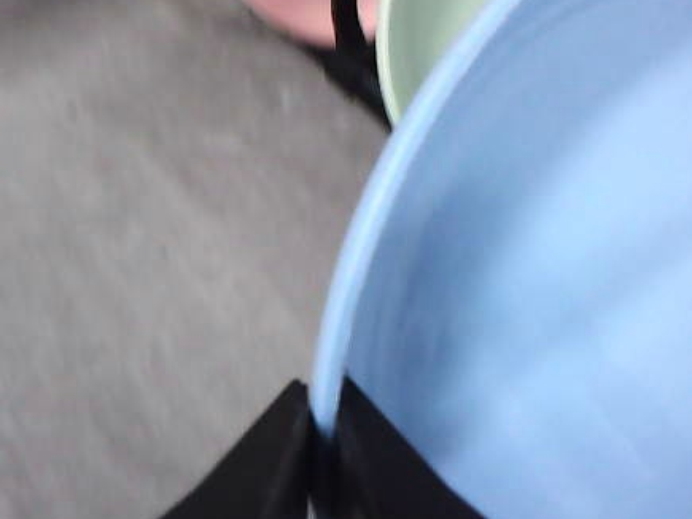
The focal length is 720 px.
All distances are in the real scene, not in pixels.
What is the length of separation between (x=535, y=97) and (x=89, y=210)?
11.85 inches

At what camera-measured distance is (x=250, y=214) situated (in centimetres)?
39.0

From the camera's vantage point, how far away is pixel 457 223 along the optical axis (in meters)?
0.14

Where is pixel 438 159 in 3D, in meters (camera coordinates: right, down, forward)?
(0.017, -0.019, 0.136)

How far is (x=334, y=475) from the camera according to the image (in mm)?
112

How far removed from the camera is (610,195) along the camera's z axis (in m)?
0.16

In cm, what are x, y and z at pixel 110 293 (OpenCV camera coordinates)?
(-12.2, 1.8, 36.7)

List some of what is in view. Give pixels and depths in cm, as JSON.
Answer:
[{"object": "blue plate", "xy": [592, 300], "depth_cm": 16.7}]

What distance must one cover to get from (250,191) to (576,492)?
0.868 feet

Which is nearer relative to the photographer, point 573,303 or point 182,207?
point 573,303

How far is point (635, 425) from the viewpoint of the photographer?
0.583ft

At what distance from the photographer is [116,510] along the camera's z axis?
330 millimetres

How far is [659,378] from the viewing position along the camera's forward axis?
178 mm

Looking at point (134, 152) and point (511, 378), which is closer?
point (511, 378)

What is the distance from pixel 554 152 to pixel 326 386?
7.7 centimetres

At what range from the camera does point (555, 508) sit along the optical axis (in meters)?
0.17

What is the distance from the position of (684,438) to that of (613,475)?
0.02 metres

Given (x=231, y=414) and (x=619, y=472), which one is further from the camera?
(x=231, y=414)
